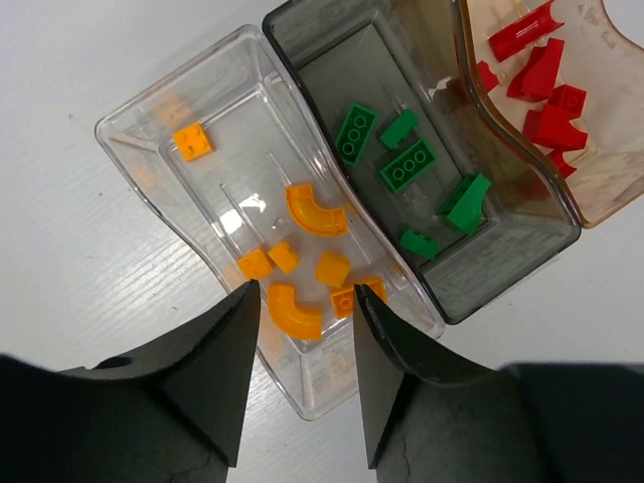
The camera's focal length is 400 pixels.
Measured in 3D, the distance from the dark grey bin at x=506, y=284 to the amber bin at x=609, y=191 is 7.6cm.
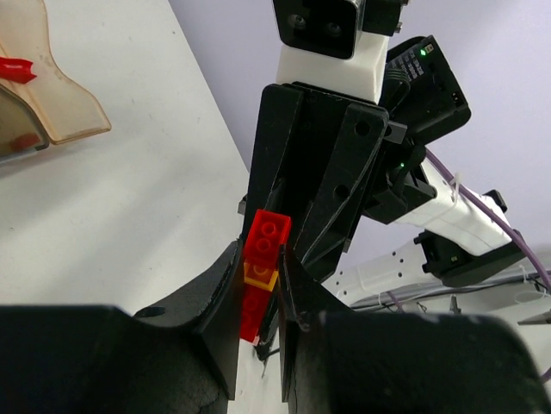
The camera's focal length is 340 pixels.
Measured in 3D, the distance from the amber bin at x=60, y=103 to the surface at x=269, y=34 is 50.6cm.
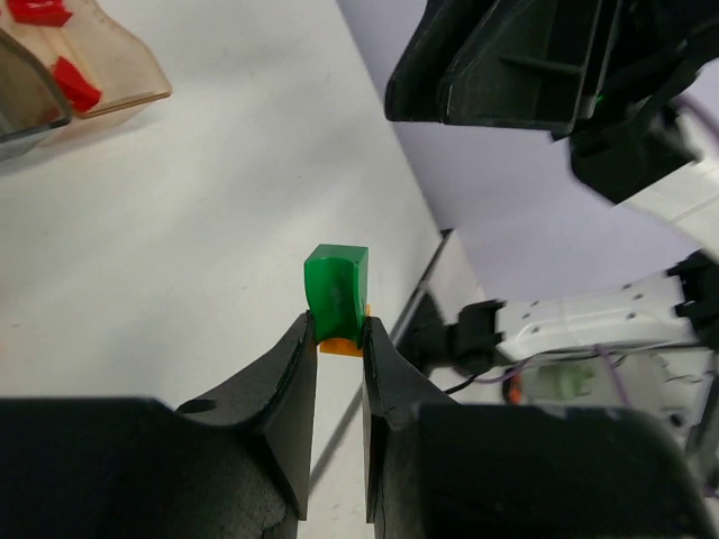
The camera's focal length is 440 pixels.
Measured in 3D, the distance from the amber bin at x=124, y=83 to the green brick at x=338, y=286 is 30.4cm.
